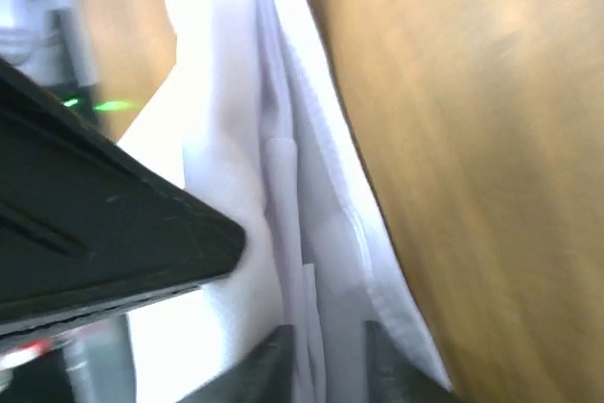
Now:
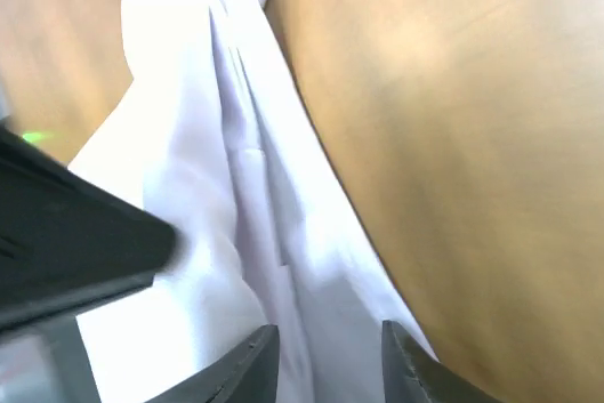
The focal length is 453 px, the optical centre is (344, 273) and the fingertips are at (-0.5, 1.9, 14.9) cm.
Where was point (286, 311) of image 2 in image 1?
[303, 311]
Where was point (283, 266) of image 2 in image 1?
[307, 264]
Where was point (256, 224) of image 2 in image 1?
[283, 217]
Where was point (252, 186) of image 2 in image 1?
[282, 177]
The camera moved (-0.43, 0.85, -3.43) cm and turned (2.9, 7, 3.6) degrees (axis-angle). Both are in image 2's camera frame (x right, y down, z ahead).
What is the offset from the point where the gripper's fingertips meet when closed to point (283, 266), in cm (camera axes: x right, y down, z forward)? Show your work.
In image 1: (307, 264)
Lens distortion: small
With the camera's turn undone = (307, 264) rotated by (-2.9, -7, -3.6) degrees = (251, 291)
Parallax in x = 251 - 283 = -32 px
Pixels from centre = 251 - 344 = -93 px
Depth = (focal length · move right - pixels from centre · move ahead) / parallax = (453 · (-0.43) - (-93) · (-3.43)) / (-32) = (-194.79 - 318.99) / (-32) = -513.78 / (-32) = 16.1 cm
Right of the camera = (x - centre x) · depth / focal length = (283 - 344) · 16.1 / 453 = -2.2 cm
Down from the camera = (y - centre y) · depth / focal length = (266 - 273) · 16.1 / 453 = -0.2 cm
Offset = (right, down, depth) - fingertips = (-2.2, -0.2, 16.1) - (-0.5, 1.9, 14.9) = (-1.7, -2.1, 1.2) cm
Between the fingers? no
